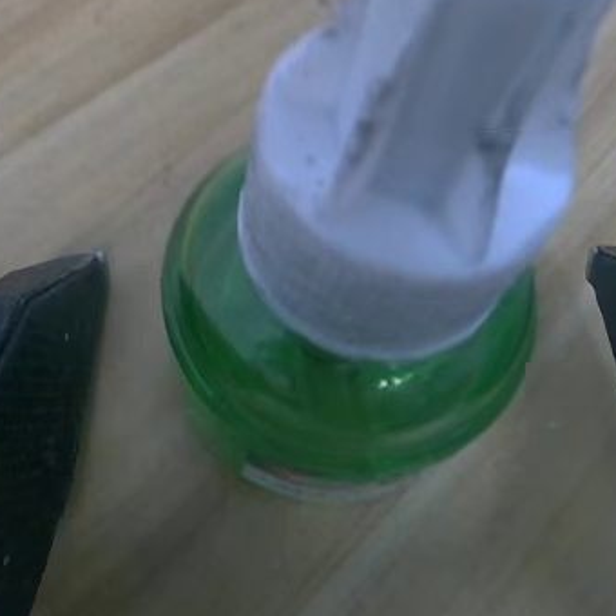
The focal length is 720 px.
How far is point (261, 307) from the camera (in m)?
0.067
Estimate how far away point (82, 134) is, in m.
0.121
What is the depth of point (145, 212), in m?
0.114
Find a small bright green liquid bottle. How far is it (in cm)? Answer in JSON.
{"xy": [316, 424], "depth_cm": 7.2}
